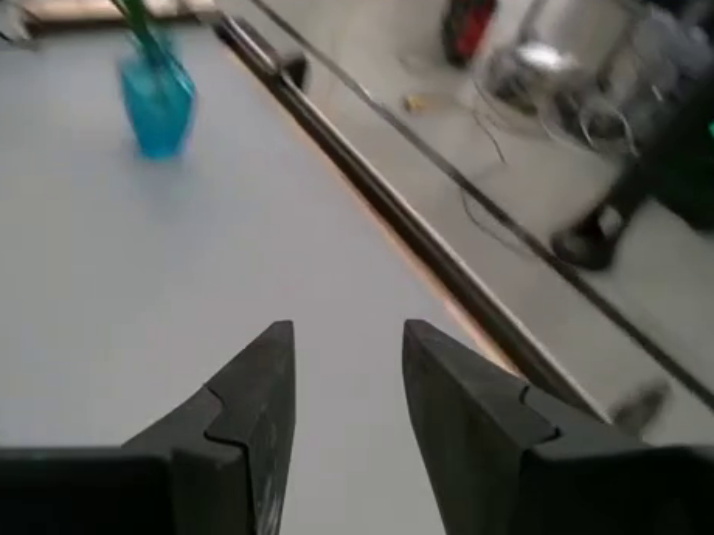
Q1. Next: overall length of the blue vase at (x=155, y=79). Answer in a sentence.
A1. The longest side of the blue vase at (x=155, y=79) is approximately 0.115 m.

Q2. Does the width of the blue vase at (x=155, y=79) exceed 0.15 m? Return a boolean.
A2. False

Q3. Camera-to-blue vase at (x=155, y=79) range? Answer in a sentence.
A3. Seen from the camera, the blue vase at (x=155, y=79) lies at a depth of 0.521 m.

